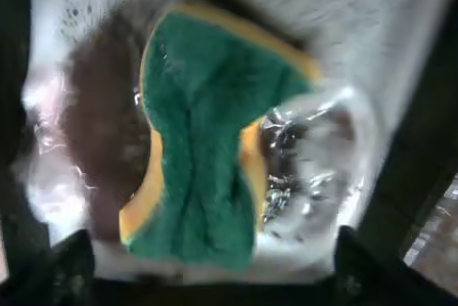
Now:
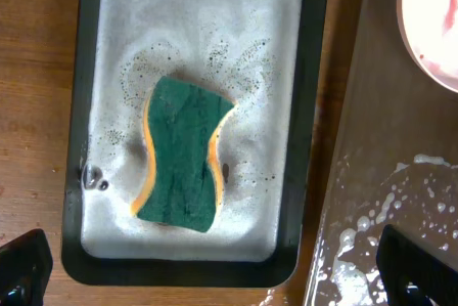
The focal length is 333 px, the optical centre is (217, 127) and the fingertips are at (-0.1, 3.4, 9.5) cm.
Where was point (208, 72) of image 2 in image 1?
out of view
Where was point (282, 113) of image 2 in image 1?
[397, 80]
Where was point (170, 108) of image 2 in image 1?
[185, 79]
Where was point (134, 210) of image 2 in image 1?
[127, 233]
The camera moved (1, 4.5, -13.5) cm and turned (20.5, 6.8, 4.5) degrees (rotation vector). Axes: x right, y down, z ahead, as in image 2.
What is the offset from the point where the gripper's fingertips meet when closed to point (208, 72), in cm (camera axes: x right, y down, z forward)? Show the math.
Match in image 1: out of view, so can't triangulate
Estimated depth ≈ 28.8 cm
Right of the camera = (x - centre x) · depth / focal length = (208 - 217) · 28.8 / 333 = -0.8 cm
Down from the camera = (y - centre y) · depth / focal length = (72 - 127) · 28.8 / 333 = -4.8 cm
From the fingertips = (right, down, depth) - fingertips = (-0.8, -4.8, 28.8) - (-0.1, 3.4, 9.5) = (-0.7, -8.2, 19.3) cm
Would the fingertips close on that exact spot? no
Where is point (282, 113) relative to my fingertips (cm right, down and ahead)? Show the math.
Match in image 1: (397, 80)
Lens distortion: small
Corrected for the turn = (397, 80) rotated by (-20.5, -6.8, -4.5) degrees = (350, 188)
Shift in y = 188 - 113 = 75 px
Pixels from centre = 188 - 127 = 61 px
Depth = (focal length · move down - pixels from centre · move ahead) / shift = (333 · 4.5 - 61 · (-13.5)) / 75 = (1498.5 - (-823.5)) / 75 = 2322 / 75 = 31.0 cm
Right of the camera = (x - centre x) · depth / focal length = (282 - 217) · 31.0 / 333 = 6.1 cm
Down from the camera = (y - centre y) · depth / focal length = (113 - 127) · 31.0 / 333 = -1.3 cm
From the fingertips = (right, down, depth) - fingertips = (6.1, -1.3, 31.0) - (-0.1, 3.4, 9.5) = (6.2, -4.7, 21.5) cm
Would the fingertips close on that exact spot? no
